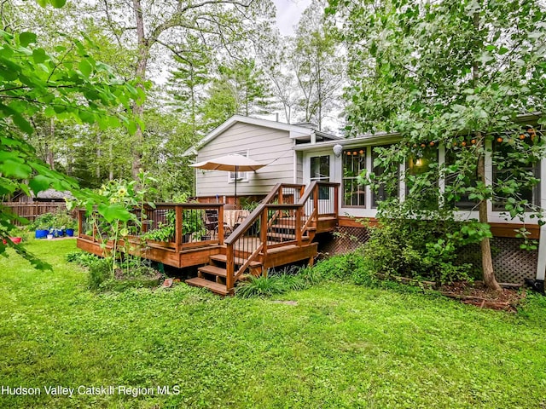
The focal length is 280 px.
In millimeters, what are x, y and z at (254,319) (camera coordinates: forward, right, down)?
(3566, -230, 1437)

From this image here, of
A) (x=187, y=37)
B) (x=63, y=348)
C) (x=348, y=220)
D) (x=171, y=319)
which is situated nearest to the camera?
(x=63, y=348)

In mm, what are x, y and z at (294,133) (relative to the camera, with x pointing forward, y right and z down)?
(7719, 589, -1930)

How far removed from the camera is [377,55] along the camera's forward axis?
15.5 feet

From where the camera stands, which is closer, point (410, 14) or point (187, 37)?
point (410, 14)

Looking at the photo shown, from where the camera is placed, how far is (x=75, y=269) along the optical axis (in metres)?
5.98

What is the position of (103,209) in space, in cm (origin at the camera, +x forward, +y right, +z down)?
(112, -66, 2)

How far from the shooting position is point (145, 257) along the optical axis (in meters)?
5.49

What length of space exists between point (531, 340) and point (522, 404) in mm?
1395

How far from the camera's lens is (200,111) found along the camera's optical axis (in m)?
13.6

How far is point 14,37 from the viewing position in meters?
1.33

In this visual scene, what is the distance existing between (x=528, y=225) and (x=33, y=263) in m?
6.93

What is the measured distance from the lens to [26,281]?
5043 millimetres

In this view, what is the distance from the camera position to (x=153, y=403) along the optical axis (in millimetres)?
2119

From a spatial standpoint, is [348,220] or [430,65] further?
[348,220]

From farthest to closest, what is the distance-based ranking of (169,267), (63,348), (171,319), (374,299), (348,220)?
1. (348,220)
2. (169,267)
3. (374,299)
4. (171,319)
5. (63,348)

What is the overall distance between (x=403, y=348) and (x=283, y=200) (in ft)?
16.0

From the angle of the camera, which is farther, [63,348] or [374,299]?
[374,299]

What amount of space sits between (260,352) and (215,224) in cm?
352

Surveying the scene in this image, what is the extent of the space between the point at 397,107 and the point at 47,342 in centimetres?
592

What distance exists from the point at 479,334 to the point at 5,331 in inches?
212

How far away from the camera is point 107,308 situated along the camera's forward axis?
394 cm

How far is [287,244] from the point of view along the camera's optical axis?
5.61 meters
